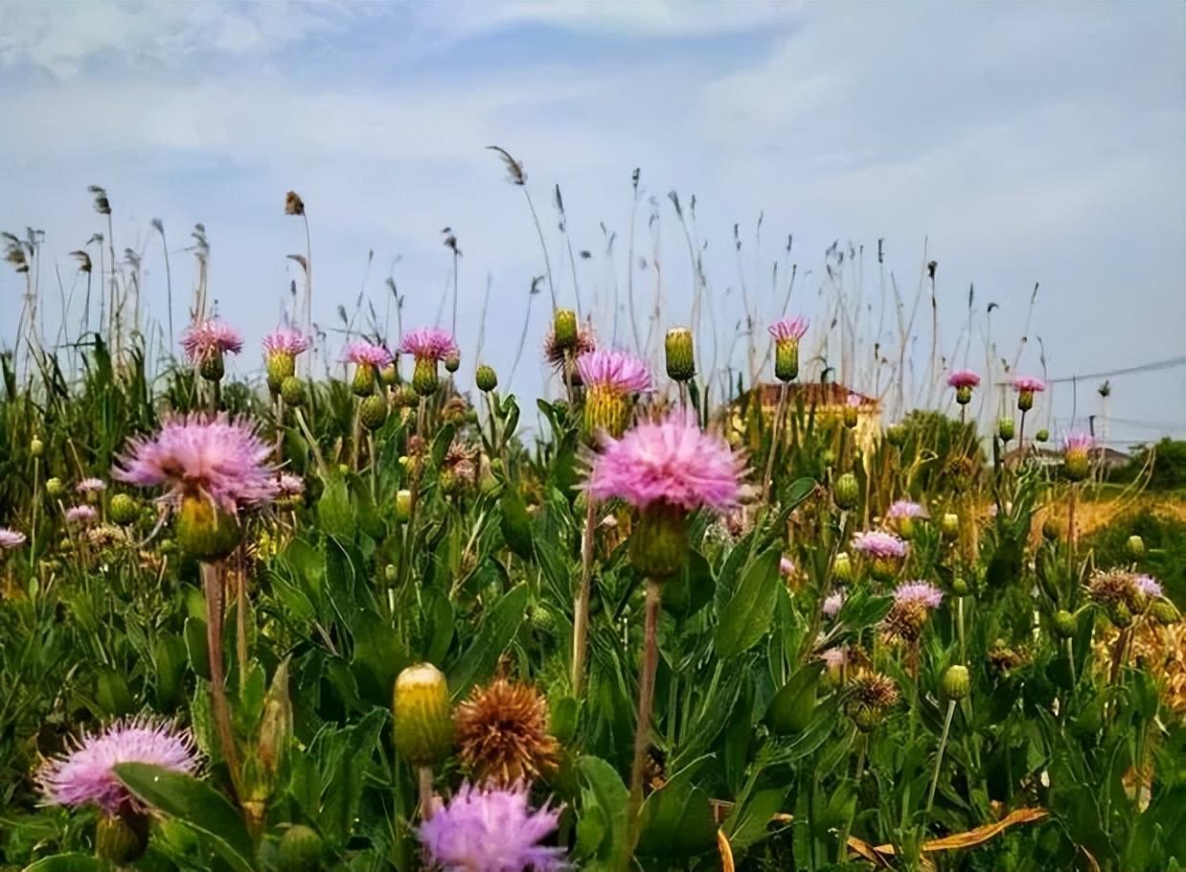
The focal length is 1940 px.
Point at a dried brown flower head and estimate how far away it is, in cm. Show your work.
Position in the image: (506, 733)
Opposite edges: (479, 687), (532, 778)
Apparent size = sqrt((532 - 479)**2 + (778 - 687)**2) = 105 px
Real size ~ 2.7 cm
Depth = focal length * real size / apparent size = 1940 * 2.7 / 105 = 49.9 cm
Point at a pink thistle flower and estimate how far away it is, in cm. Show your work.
Position in the image: (202, 463)
Opposite edges: (118, 458), (273, 470)
Apparent size = sqrt((273 - 118)**2 + (470 - 458)**2) = 155 px
Real size ~ 4.1 cm
Depth = focal length * real size / apparent size = 1940 * 4.1 / 155 = 51.3 cm
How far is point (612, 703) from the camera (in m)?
0.599
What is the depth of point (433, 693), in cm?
46.8
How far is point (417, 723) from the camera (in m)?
0.467
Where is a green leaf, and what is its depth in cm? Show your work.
Position in the image: (750, 608)
Opposite edges: (726, 656), (776, 551)
Apparent size = sqrt((776 - 726)**2 + (656 - 551)**2) = 116 px
Real size ~ 3.6 cm
Depth = focal length * real size / apparent size = 1940 * 3.6 / 116 = 60.2 cm
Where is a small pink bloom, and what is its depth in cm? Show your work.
Position in the image: (667, 467)
Opposite edges: (593, 464), (741, 469)
Apparent size = sqrt((741 - 593)**2 + (469 - 464)**2) = 148 px
Real size ~ 3.7 cm
Depth = focal length * real size / apparent size = 1940 * 3.7 / 148 = 48.5 cm
